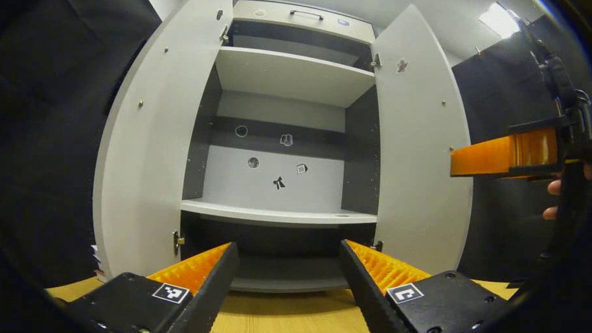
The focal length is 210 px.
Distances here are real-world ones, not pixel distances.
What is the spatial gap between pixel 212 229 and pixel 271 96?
1.826 ft

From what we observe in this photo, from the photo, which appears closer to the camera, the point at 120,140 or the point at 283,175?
the point at 120,140

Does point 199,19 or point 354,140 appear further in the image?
point 354,140

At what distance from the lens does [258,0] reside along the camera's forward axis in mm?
492

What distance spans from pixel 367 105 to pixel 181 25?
564 millimetres

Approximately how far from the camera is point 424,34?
29.9 centimetres

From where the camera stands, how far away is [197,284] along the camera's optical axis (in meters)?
0.086

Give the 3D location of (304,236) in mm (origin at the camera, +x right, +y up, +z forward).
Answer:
(30, -280, 698)

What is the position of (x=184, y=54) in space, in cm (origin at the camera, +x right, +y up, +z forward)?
(-18.0, 20.0, 25.6)

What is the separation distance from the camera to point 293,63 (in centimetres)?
51.0

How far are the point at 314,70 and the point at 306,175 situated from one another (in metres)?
0.394

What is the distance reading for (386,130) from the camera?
1.606ft

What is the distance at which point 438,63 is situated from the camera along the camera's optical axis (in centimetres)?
28.5

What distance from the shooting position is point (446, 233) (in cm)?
26.6

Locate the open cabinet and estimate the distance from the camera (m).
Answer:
(291, 109), 0.725 m

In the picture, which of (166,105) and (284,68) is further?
(284,68)

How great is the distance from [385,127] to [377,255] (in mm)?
450

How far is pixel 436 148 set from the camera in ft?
1.043
